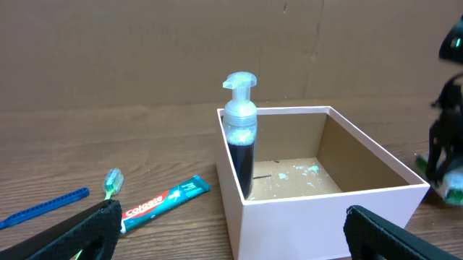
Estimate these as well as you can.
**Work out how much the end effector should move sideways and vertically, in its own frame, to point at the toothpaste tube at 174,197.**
left 3.0 inches and down 5.6 inches

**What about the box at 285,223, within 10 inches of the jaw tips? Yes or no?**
yes

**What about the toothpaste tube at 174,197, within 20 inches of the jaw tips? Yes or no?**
yes

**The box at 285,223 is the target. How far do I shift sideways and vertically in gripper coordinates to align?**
right 1.9 inches and down 3.8 inches

